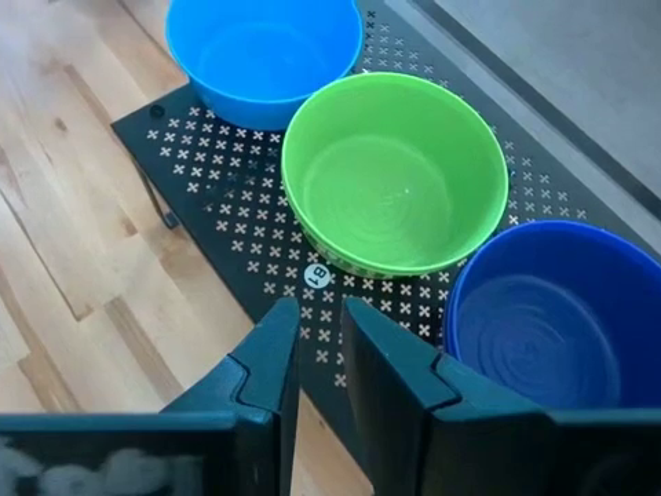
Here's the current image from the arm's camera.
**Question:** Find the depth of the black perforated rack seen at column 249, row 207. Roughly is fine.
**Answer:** around 272 millimetres

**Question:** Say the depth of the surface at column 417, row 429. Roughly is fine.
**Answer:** around 67 millimetres

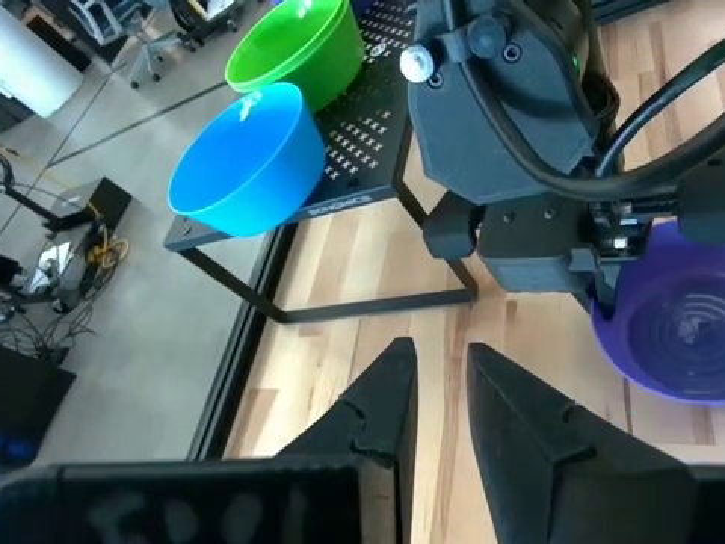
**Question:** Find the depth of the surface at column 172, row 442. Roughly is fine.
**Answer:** around 1872 millimetres

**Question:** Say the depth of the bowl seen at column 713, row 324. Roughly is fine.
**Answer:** around 287 millimetres

